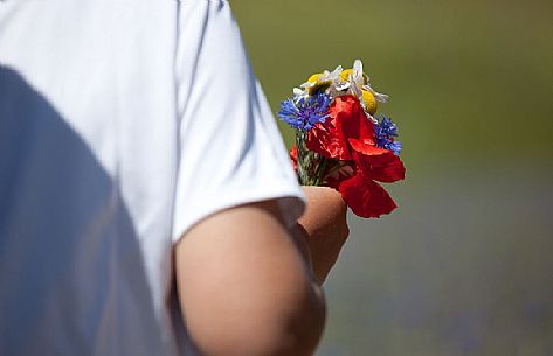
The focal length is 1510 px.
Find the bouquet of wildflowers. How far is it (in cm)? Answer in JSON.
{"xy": [344, 139], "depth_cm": 110.3}
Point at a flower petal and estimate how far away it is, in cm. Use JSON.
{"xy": [365, 196], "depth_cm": 105.9}
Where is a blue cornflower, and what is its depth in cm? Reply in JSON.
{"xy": [305, 111], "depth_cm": 113.5}
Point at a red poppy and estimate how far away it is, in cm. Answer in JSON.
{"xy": [358, 156], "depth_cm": 108.6}
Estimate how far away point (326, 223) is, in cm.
90.1
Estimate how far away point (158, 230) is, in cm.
72.2
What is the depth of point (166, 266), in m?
0.723
